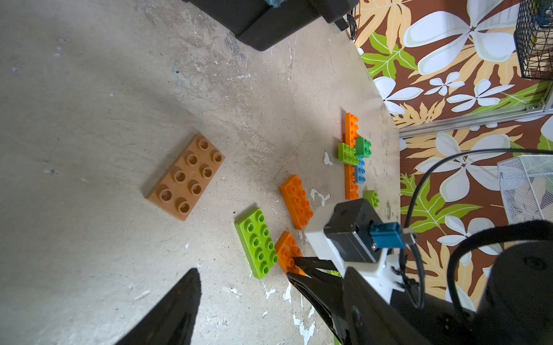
**Question:** If the end effector travels 200 millimetres straight along where it's pointed, does it stop short of the orange brick seen at (x=292, y=191)? Reply YES or NO.
**Answer:** NO

**Question:** If the end effector travels 200 millimetres straight along where it's pointed, does it stop short of the longer lime green brick seen at (x=252, y=229)? Reply YES or NO.
**Answer:** NO

**Question:** Is the target, the orange brick seen at (x=292, y=191), left or right of where the fingers are? Reply in plain English.
**Answer:** Hmm, right.

**Question:** sideways offset the longer lime green brick seen at (x=252, y=229) vs gripper
A rough figure will do. Reply in plain English.
**Answer:** Best guess: 22 millimetres to the left.

